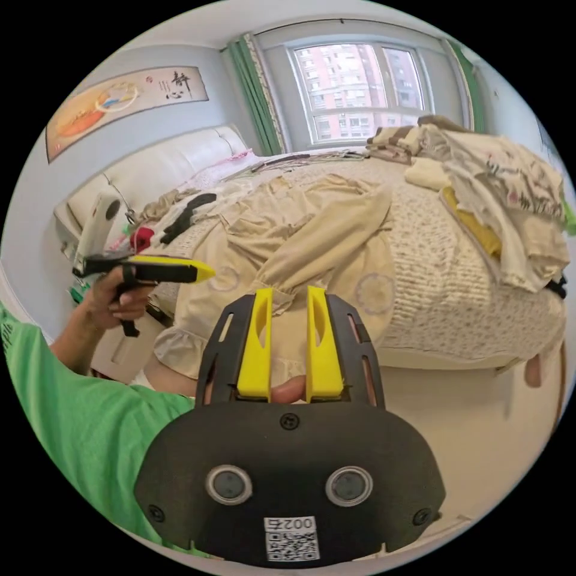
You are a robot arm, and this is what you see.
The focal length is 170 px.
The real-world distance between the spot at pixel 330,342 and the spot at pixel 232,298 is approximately 11.5 inches.
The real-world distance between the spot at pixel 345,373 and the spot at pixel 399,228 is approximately 14.4 inches.
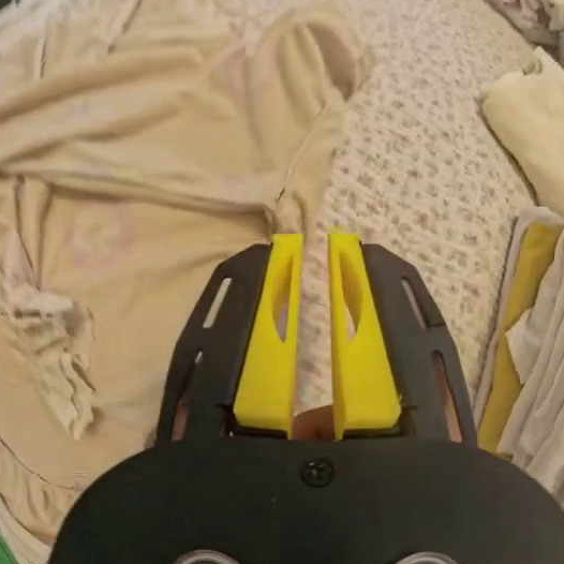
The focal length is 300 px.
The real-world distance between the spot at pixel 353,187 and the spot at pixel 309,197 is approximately 1.9 inches.
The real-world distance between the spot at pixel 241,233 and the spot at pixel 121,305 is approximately 4.8 inches.
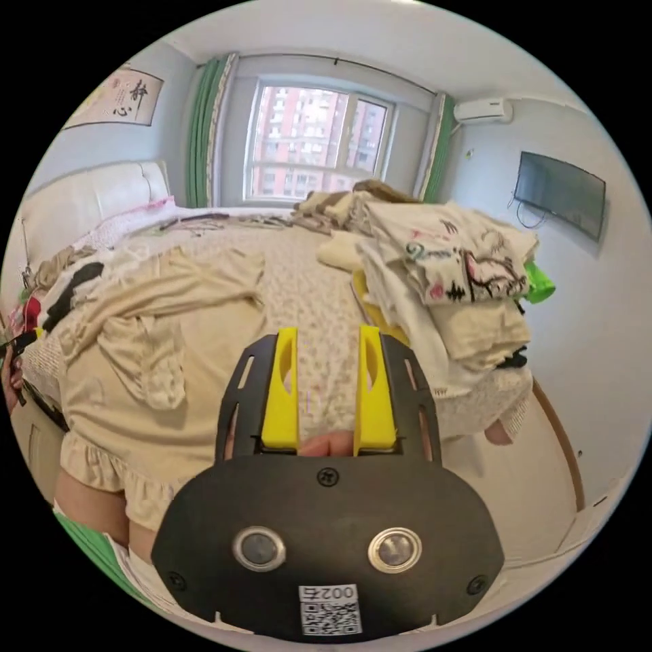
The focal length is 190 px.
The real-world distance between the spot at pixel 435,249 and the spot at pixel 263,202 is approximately 107.5 inches.
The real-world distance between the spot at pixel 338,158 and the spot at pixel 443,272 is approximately 118.8 inches.
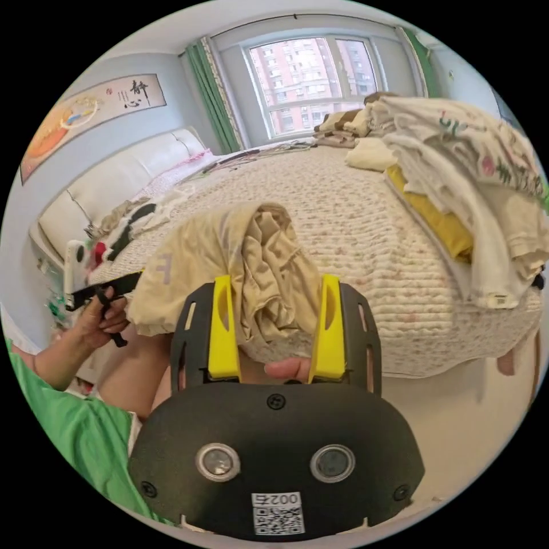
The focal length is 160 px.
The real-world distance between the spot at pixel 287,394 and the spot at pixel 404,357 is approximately 10.4 inches.
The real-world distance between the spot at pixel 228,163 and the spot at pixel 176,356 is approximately 58.3 inches.
